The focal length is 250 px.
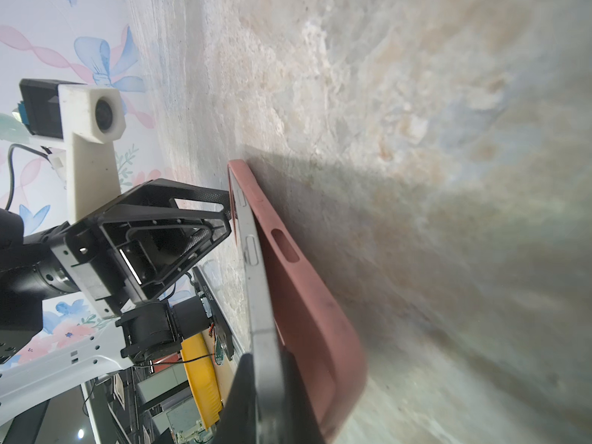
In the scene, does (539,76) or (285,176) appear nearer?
(539,76)

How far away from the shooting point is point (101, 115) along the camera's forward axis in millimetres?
154

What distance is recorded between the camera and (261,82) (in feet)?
0.440

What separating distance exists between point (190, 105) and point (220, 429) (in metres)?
0.270

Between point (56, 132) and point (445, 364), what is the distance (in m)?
0.227

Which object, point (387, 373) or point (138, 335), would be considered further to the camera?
point (138, 335)

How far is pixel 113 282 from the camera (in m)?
0.157

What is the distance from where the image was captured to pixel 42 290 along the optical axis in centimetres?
18.4

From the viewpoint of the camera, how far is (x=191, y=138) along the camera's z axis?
0.286 metres

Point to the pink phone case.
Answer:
[301, 294]

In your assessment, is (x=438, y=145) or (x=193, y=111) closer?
(x=438, y=145)

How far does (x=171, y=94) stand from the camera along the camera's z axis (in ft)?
1.023

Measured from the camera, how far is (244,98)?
15.4 cm

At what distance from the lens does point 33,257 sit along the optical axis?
171mm

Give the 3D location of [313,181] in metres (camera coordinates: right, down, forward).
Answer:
(0.007, -0.018, 0.121)

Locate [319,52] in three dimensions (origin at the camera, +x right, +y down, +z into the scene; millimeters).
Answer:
(8, -60, 97)

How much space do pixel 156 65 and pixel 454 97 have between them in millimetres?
408
